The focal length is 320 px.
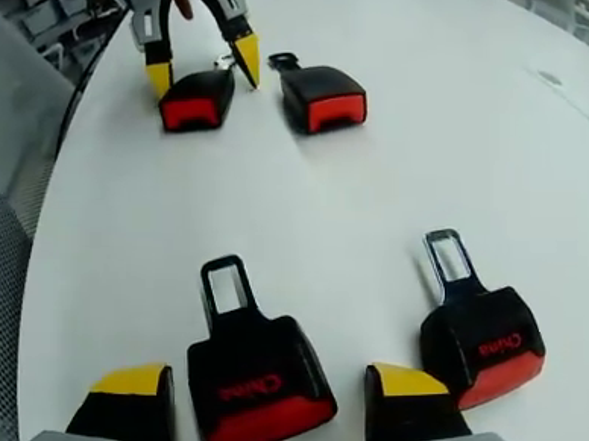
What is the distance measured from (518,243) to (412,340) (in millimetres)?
96

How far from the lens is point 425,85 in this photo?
0.909 feet

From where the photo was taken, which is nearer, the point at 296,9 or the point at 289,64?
the point at 289,64

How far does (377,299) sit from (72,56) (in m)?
2.505

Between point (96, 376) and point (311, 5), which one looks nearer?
point (96, 376)

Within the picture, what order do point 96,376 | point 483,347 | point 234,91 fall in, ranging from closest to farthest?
point 483,347 < point 96,376 < point 234,91

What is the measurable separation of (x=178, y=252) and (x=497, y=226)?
0.190 metres

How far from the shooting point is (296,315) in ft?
0.474

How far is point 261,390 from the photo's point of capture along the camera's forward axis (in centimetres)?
9.9

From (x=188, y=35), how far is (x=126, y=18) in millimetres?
421

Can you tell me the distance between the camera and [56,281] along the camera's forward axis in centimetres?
16.1

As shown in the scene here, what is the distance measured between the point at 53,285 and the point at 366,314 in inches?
7.30

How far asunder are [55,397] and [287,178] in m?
0.191

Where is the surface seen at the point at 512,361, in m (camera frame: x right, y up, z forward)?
(0.087, -0.053, 0.095)

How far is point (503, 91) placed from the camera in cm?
27.6

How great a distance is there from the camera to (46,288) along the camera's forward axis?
15.7cm

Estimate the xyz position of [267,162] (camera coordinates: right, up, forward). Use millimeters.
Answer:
(-17, 39, 213)

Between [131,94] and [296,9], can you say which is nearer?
[131,94]

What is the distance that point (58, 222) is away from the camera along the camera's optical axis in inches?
7.61

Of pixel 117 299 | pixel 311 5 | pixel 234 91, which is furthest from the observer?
pixel 311 5

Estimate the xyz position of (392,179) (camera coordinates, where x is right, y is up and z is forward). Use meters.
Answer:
(0.062, 0.026, 0.197)

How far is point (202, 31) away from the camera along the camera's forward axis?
1.462 feet

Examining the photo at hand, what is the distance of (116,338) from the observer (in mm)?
138
